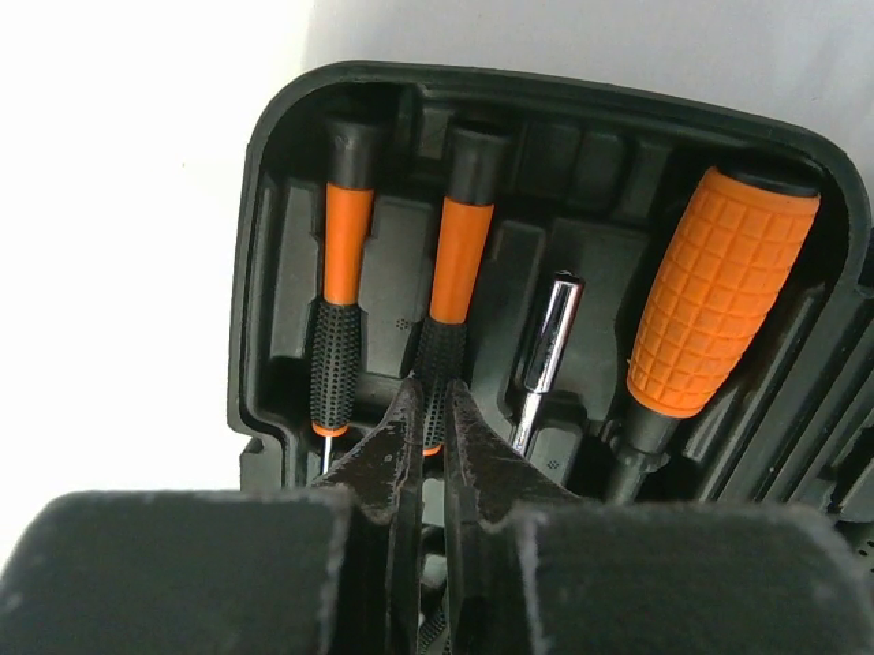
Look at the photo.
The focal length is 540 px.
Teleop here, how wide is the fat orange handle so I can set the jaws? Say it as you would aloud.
three centimetres
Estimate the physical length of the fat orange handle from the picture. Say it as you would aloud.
six centimetres
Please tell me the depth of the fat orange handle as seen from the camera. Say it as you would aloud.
twelve centimetres
